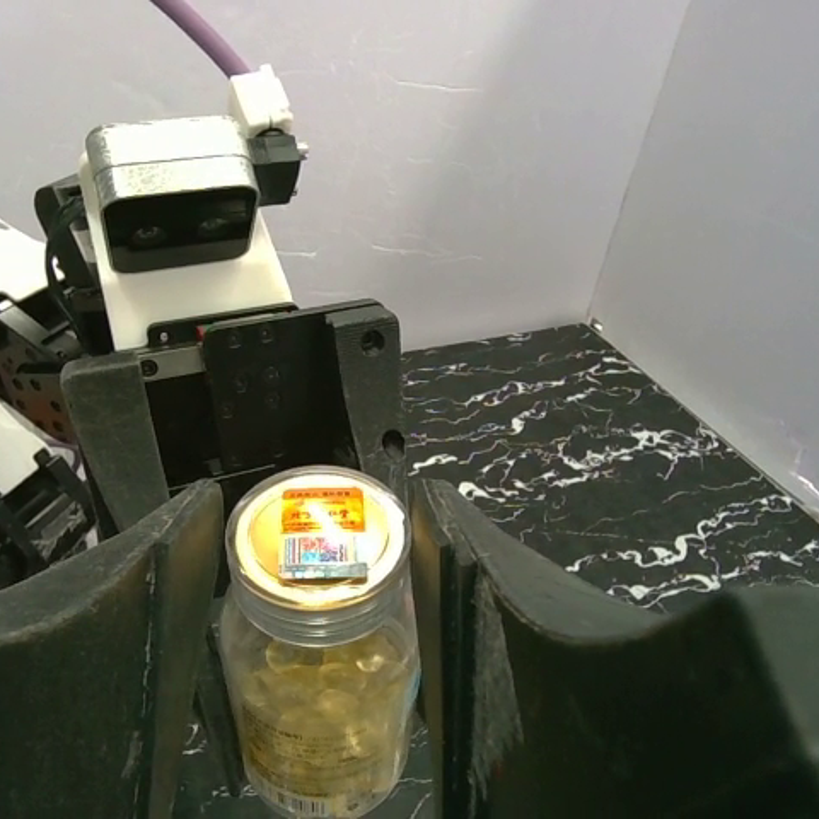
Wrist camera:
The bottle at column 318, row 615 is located 29mm from the end effector's fingertips.
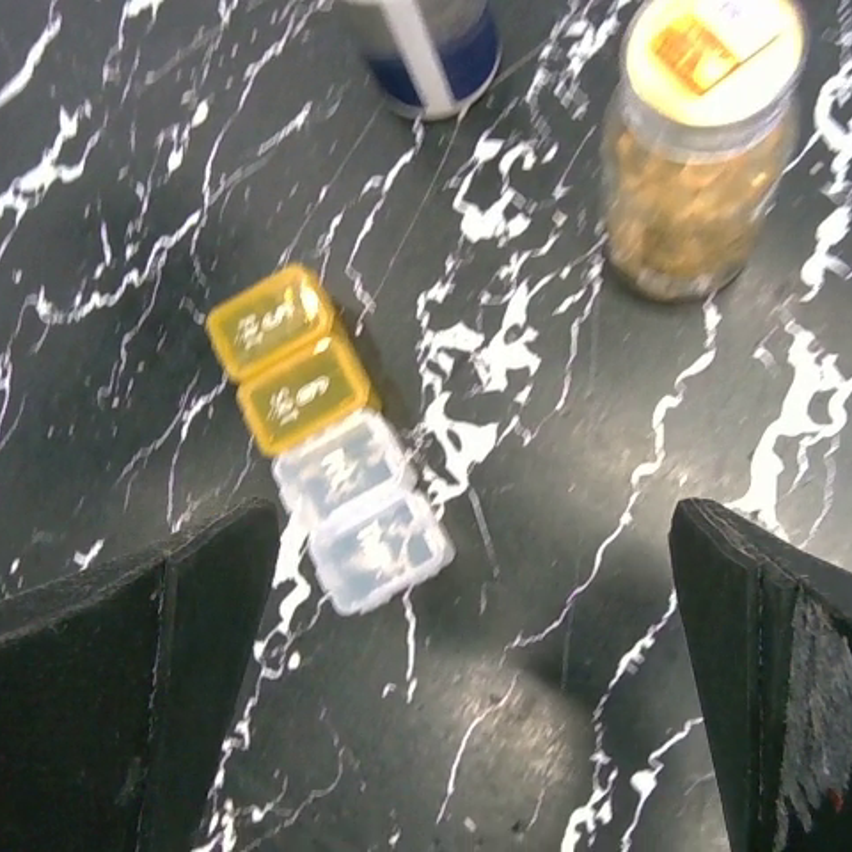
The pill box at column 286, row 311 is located 125mm from the end effector's fingertips.
